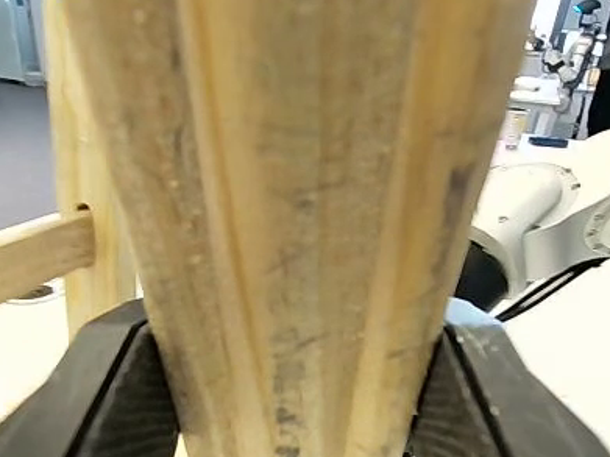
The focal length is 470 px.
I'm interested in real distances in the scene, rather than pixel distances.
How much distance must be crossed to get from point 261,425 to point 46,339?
0.353 m

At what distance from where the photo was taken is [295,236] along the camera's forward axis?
58 millimetres

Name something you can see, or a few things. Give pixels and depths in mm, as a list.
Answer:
- leg [308, 189]: 56 mm

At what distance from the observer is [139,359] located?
0.068 m

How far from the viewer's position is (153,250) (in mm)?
62

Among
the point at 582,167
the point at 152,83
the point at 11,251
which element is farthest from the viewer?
the point at 582,167

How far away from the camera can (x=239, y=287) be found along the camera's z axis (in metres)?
0.062

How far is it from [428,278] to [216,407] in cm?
4.0

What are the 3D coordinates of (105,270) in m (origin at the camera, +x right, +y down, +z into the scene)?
(-0.101, 0.022, 0.237)

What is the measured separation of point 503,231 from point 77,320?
0.752 ft

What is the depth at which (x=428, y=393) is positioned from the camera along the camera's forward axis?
0.241 ft

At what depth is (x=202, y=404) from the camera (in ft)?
0.246

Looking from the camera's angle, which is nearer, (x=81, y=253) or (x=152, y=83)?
(x=152, y=83)

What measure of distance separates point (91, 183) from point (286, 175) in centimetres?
20.3

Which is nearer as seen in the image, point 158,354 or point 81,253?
point 158,354

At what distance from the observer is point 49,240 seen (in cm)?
21.5

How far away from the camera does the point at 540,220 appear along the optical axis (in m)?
0.256

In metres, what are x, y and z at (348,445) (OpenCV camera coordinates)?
(0.008, 0.038, 0.078)
